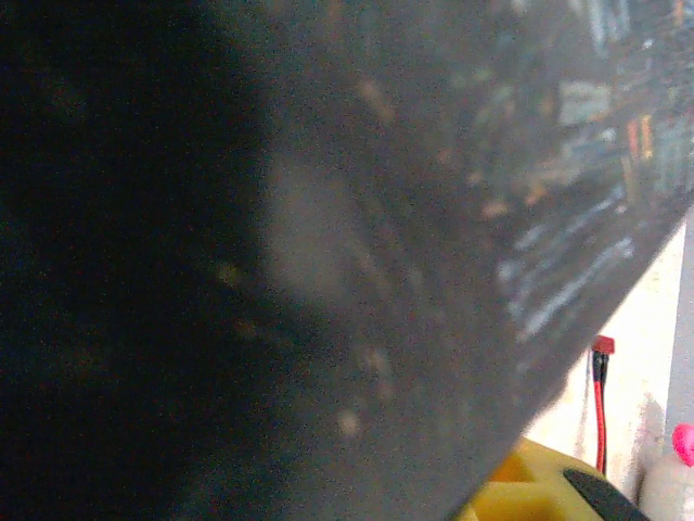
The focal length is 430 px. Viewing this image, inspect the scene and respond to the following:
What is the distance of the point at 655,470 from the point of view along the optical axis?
364 mm

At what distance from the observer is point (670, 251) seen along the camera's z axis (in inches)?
17.57

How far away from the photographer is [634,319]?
0.36 m

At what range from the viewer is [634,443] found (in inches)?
14.50

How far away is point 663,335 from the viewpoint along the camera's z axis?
43.2 centimetres

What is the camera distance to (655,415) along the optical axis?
0.42 meters

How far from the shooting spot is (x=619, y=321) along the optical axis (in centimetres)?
32.7

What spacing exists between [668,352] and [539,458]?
1.664ft

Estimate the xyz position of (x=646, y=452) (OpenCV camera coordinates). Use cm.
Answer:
(29.0, 17.7, 39.8)

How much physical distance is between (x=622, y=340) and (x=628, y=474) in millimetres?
122

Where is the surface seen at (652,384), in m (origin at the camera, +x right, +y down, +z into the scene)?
(0.300, 0.116, 0.405)

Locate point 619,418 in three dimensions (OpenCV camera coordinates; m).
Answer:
(0.222, 0.122, 0.335)

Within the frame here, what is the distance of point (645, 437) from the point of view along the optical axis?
0.39m

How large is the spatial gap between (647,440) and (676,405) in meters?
0.15

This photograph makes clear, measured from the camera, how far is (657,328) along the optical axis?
16.25 inches
